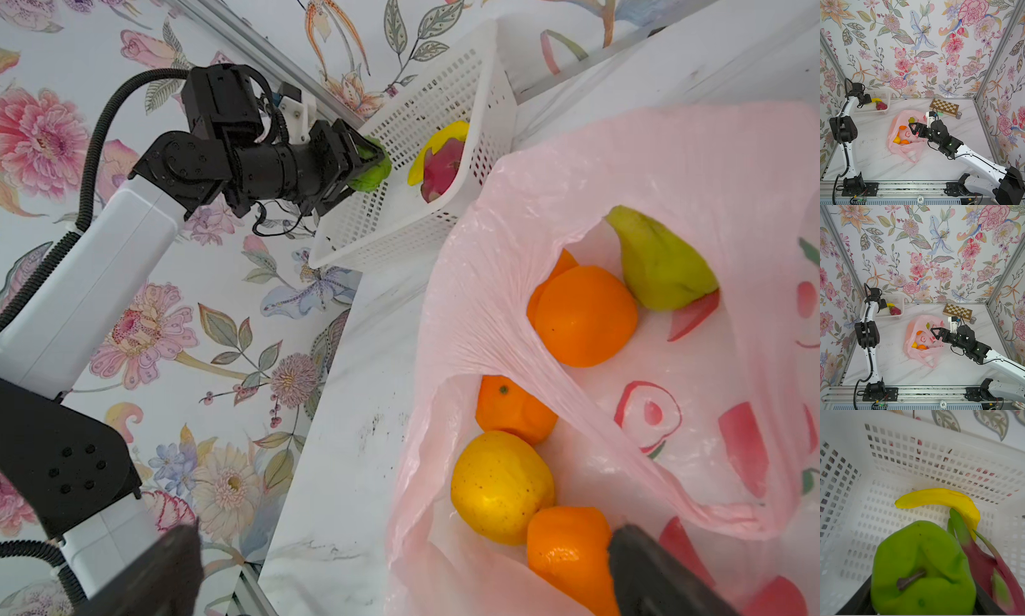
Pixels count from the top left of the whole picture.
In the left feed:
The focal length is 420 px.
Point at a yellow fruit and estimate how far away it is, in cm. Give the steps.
Location: (502, 486)
Edge pixels: (471, 526), (531, 447)
Apparent size = √((531 − 471)² + (526 − 447)²) = 99 px
Actual size ≈ 7.4 cm
Depth = focal length × actual size ÷ apparent size = 420 × 7.4 ÷ 99 = 31.4 cm
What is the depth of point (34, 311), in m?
0.294
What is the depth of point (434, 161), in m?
0.509
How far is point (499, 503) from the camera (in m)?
0.307
